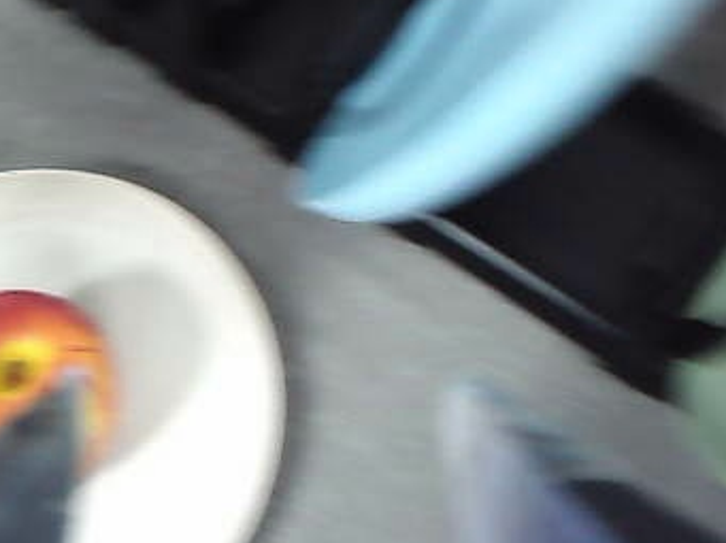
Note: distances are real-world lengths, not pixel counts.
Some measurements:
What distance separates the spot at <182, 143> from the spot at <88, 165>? Around 1.7 inches.
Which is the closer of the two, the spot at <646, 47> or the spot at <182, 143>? The spot at <646, 47>.
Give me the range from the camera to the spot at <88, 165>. Around 16.5 inches.
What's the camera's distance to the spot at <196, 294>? Around 15.0 inches.
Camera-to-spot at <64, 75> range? Around 17.0 inches.
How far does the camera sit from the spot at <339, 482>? Around 14.9 inches.
